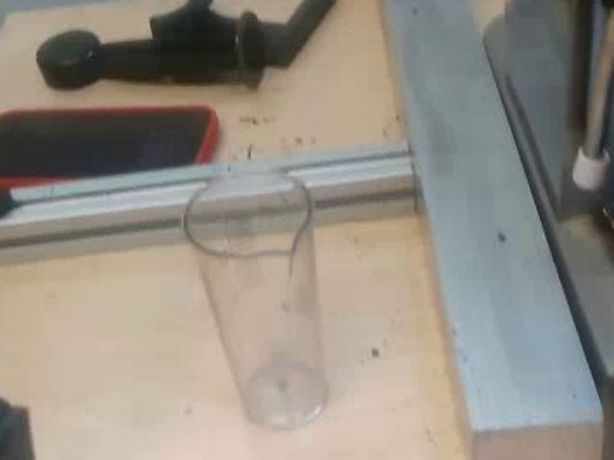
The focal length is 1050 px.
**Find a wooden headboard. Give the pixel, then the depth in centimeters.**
wooden headboard not visible

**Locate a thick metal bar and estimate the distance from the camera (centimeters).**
x=479, y=246, 47.1 centimetres

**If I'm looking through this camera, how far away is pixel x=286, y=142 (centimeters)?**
62.7

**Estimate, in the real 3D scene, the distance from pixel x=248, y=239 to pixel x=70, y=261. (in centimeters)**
17.1

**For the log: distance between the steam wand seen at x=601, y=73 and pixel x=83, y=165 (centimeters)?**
31.5

